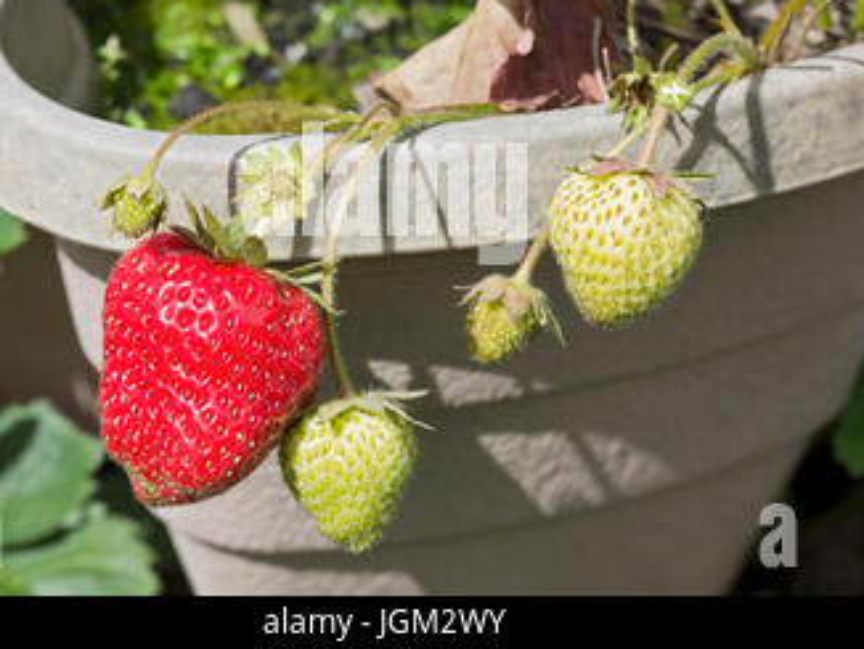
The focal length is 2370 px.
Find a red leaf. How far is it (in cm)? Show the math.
Position in the image: (518, 43)
Endpoints: (393, 96), (610, 6)
Apparent size = √((610 - 393)² + (96 - 6)²) = 235 px
Actual size ≈ 4.2 cm
Depth = focal length × actual size / apparent size = 2370 × 4.2 / 235 = 42.4 cm
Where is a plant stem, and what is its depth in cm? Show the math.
Position in the image: (335, 255)
Endpoints: (340, 393), (385, 125)
Apparent size = √((385 - 340)² + (393 - 125)²) = 272 px
Actual size ≈ 4.3 cm
Depth = focal length × actual size / apparent size = 2370 × 4.3 / 272 = 37.5 cm
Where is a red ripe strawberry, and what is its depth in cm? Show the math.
Position in the image: (202, 366)
Endpoints: (178, 501), (221, 252)
Apparent size = √((221 - 178)² + (501 - 252)²) = 253 px
Actual size ≈ 3.9 cm
Depth = focal length × actual size / apparent size = 2370 × 3.9 / 253 = 36.5 cm
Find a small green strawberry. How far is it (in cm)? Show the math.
Position in the image: (624, 239)
Endpoints: (613, 324), (632, 165)
Apparent size = √((632 - 613)² + (324 - 165)²) = 160 px
Actual size ≈ 2.4 cm
Depth = focal length × actual size / apparent size = 2370 × 2.4 / 160 = 35.5 cm
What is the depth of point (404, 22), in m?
0.496
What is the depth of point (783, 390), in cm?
47.0
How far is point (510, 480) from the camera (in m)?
0.446
